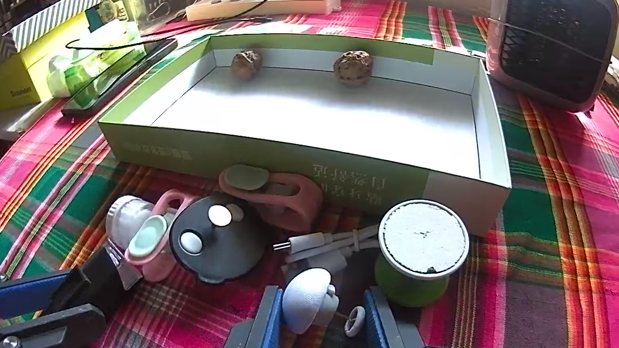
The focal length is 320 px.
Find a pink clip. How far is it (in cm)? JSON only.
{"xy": [151, 241], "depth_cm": 12.8}
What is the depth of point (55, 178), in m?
0.198
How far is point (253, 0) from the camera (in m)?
0.399
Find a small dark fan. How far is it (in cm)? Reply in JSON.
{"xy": [552, 33], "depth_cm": 17.7}
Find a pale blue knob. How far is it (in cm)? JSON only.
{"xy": [306, 298], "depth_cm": 10.8}
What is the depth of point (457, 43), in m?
0.317
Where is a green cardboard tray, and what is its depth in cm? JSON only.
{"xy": [271, 163], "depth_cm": 14.9}
